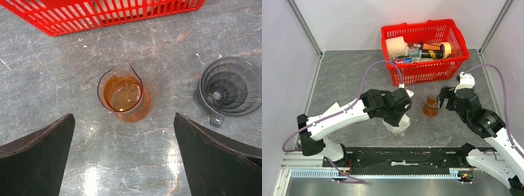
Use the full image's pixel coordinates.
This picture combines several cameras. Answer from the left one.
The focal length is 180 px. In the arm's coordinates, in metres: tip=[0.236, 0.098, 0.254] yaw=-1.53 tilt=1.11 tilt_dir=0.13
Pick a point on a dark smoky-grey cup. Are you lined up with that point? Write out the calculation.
Dark smoky-grey cup: pixel (233, 86)
Where the gripper would land if lowered straight down: (145, 129)
Gap right in the picture ≈ 0.174 m
Gap up in the picture ≈ 0.078 m
Picture right, in the arm's axes = (cos(yaw), sin(yaw)) = (cos(-1.53), sin(-1.53)) = (0.041, -0.999)
Picture up, in the arm's axes = (-sin(yaw), cos(yaw)) = (0.999, 0.041)
Move = gap right · picture right + gap up · picture up = 0.174 · (0.041, -0.999) + 0.078 · (0.999, 0.041) = (0.085, -0.171) m
Goal = tip + move = (0.236, 0.098) + (0.085, -0.171) = (0.321, -0.073) m
Distance to move = √(0.085² + (-0.171)²) = 0.191 m
Lined up (within 0.02 m)? 0.191 ≥ 0.02, so no
